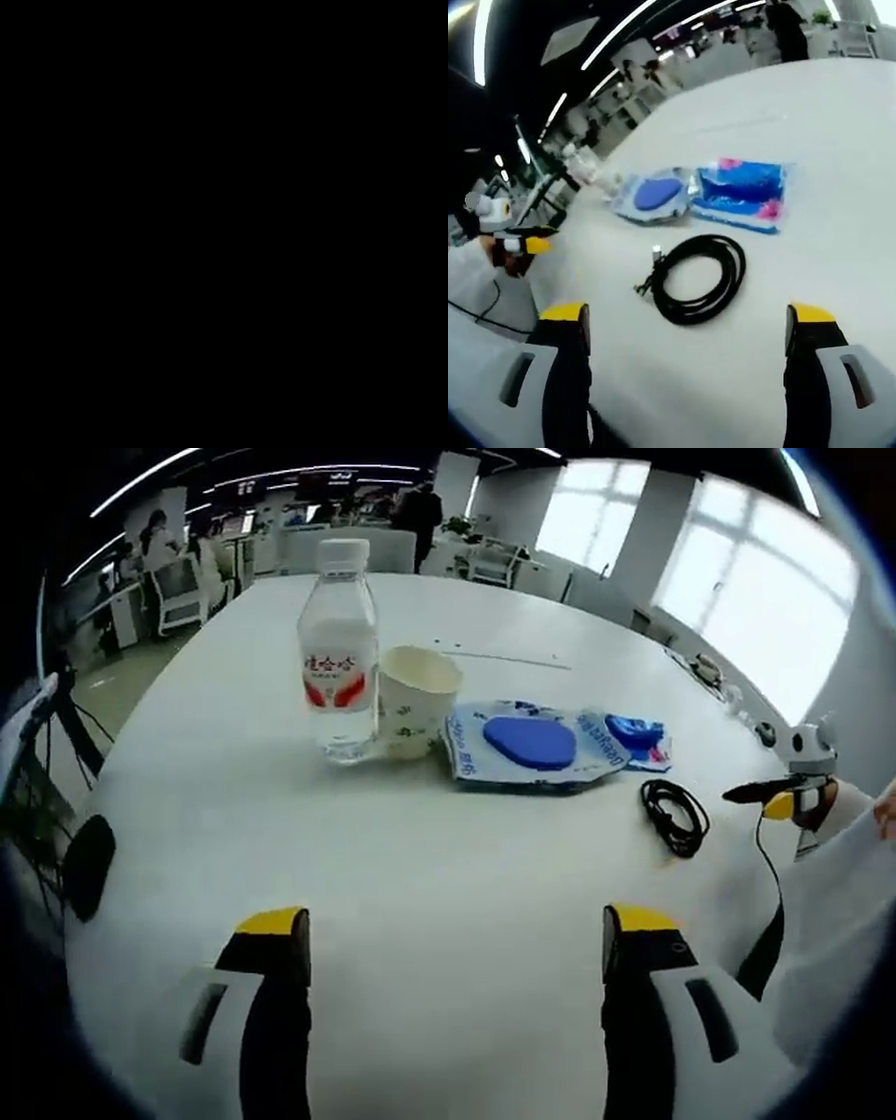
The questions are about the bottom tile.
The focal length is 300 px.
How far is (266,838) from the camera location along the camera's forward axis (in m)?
0.18

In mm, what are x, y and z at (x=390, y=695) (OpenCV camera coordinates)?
(-47, -62, 203)

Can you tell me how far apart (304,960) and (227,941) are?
11.3cm

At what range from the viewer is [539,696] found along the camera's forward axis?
387 mm

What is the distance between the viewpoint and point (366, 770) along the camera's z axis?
0.24 m

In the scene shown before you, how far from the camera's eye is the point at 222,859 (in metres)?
0.16

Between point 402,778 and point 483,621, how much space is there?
0.46 metres

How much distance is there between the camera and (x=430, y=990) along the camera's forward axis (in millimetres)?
144

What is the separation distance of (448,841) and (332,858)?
0.278 feet

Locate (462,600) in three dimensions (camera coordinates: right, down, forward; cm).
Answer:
(1.4, -44.3, 63.3)

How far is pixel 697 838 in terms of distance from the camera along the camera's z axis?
26.5cm

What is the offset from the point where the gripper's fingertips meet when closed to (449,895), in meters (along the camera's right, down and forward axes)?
(-0.002, 0.026, 0.064)

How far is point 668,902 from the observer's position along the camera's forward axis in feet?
0.70

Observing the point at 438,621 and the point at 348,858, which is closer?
the point at 348,858

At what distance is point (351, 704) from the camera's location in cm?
19.0

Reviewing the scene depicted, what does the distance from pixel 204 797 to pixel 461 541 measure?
347.4 cm

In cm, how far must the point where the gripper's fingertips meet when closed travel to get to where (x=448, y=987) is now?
7.8

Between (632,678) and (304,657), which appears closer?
(304,657)

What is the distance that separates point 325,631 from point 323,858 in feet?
0.48

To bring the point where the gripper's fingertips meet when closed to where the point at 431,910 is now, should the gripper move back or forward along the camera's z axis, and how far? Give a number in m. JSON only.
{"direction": "forward", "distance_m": 0.055}

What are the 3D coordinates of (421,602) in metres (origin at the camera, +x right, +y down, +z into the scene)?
(-0.077, -0.394, 0.565)

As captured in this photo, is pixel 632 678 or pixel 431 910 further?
pixel 632 678

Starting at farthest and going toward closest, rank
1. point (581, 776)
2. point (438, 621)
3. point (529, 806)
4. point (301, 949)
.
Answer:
point (438, 621) → point (581, 776) → point (529, 806) → point (301, 949)

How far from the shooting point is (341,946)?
150mm

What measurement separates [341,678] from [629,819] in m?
0.29

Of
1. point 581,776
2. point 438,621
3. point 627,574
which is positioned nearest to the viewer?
point 581,776

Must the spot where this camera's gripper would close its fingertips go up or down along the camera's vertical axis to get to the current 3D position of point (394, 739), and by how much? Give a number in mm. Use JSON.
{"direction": "up", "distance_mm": 85}
